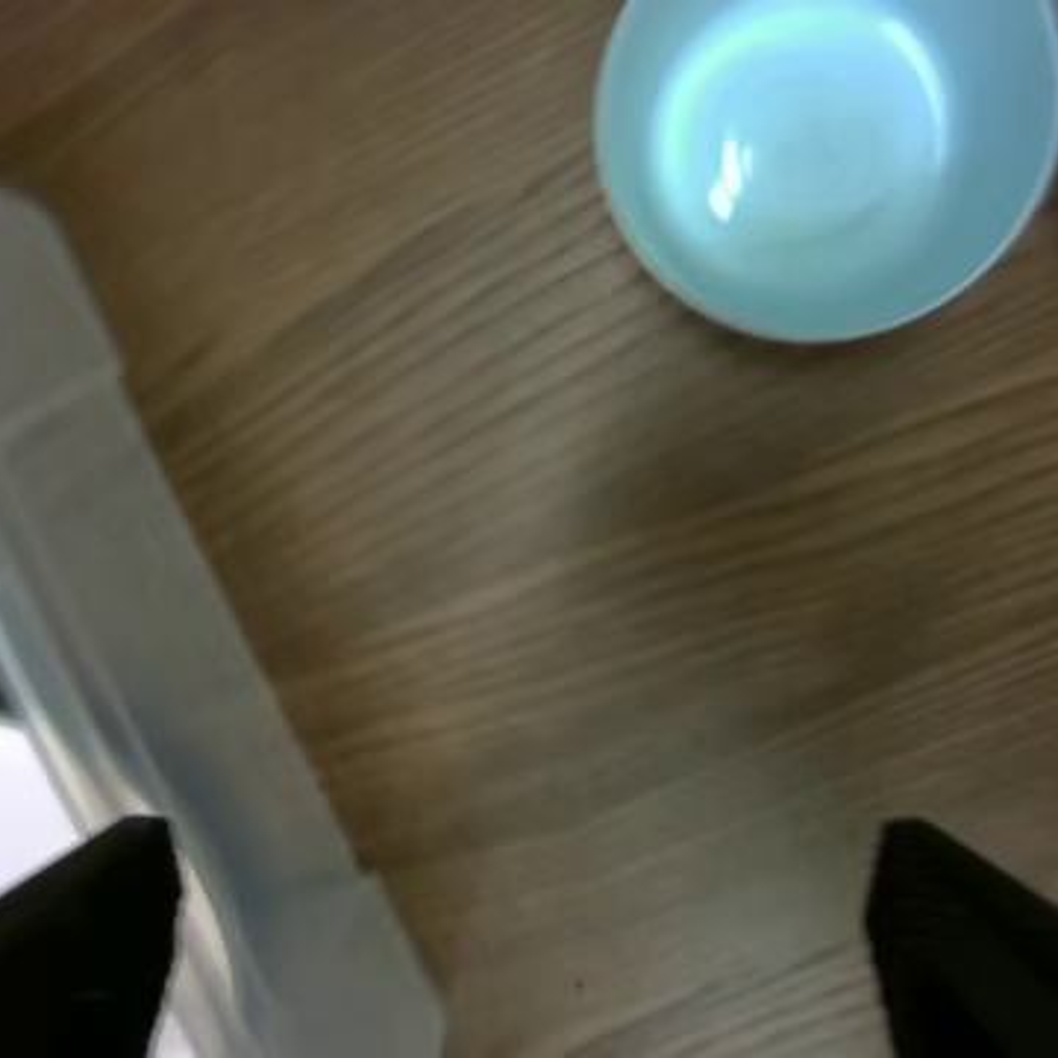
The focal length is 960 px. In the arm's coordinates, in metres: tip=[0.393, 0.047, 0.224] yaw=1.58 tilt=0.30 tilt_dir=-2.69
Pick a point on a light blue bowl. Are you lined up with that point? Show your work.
Light blue bowl: at (833, 130)
Spot straight below the gripper: (602, 524)
Error right in the picture ≈ 0.068 m
Error up in the picture ≈ 0.125 m
Picture right, in the arm's axes = (cos(yaw), sin(yaw)) = (cos(1.58), sin(1.58)) = (-0.009, 1.000)
Picture up, in the arm's axes = (-sin(yaw), cos(yaw)) = (-1.000, -0.009)
Move = error right × picture right + error up × picture up = 0.068 × (-0.009, 1.000) + 0.125 × (-1.000, -0.009) = (-0.126, 0.067) m
Goal = tip + move = (0.393, 0.047) + (-0.126, 0.067) = (0.267, 0.114) m
Distance to move = √((-0.126)² + 0.067²) = 0.143 m
Lined up (within 0.02 m)? 0.143 ≥ 0.02, so no
